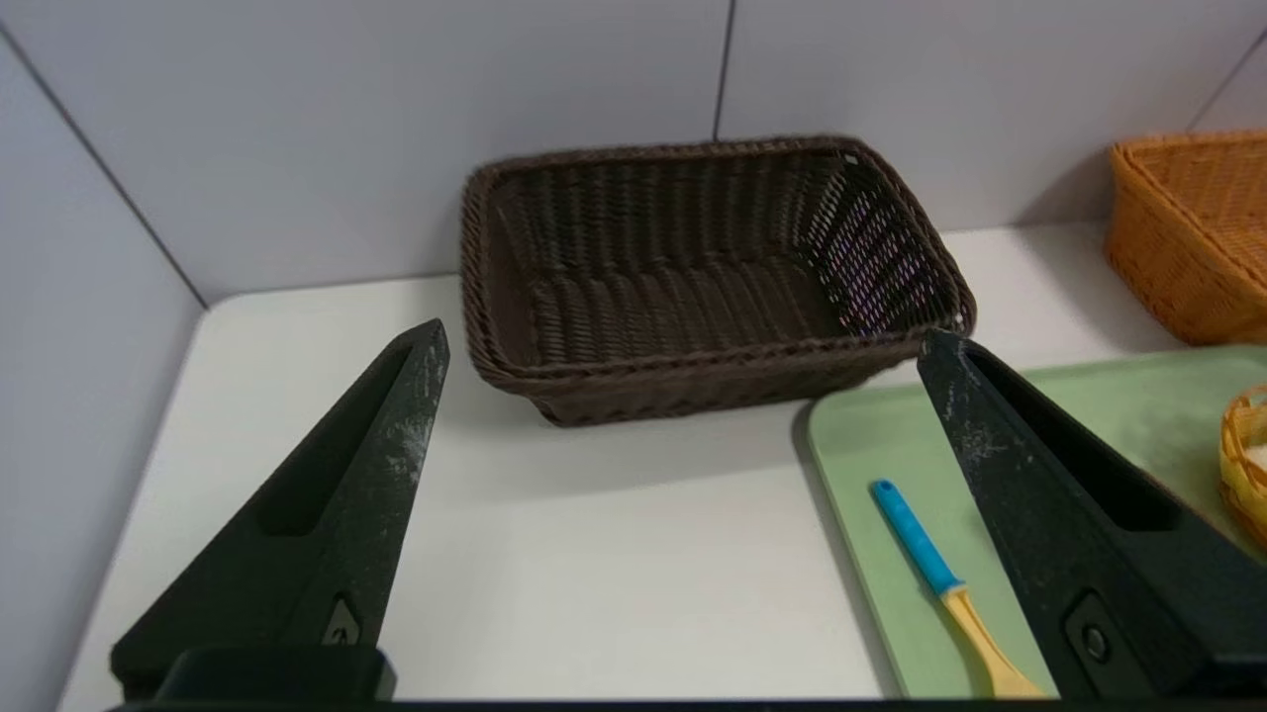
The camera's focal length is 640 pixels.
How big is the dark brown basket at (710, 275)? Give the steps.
True size ~ 30.2 cm
Edge pixels: (463, 298), (947, 252)
Size in pixels = sqrt((947 - 463)**2 + (298 - 252)**2) = 486 px
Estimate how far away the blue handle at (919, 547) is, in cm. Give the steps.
True size ~ 7.2 cm
Edge pixels: (875, 483), (949, 589)
Size in pixels = sqrt((949 - 875)**2 + (589 - 483)**2) = 129 px
Distance = focal length * true size / size in pixels = 640 * 7.2 / 129 = 35.7 cm
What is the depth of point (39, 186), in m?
0.351
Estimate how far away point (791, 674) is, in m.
0.340
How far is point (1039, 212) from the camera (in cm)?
57.6
